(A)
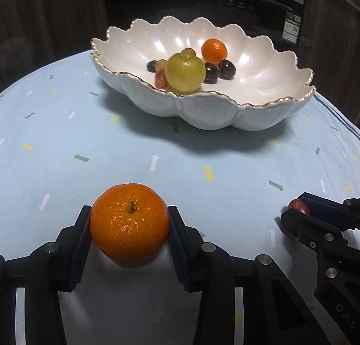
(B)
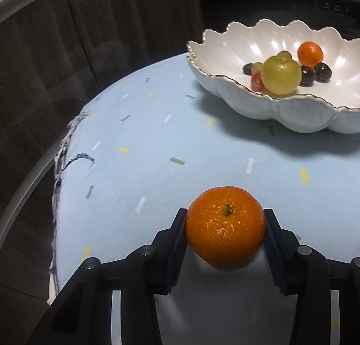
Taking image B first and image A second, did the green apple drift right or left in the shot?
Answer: Left.
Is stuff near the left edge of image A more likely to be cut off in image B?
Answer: No.
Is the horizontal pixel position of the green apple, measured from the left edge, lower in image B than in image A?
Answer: No.
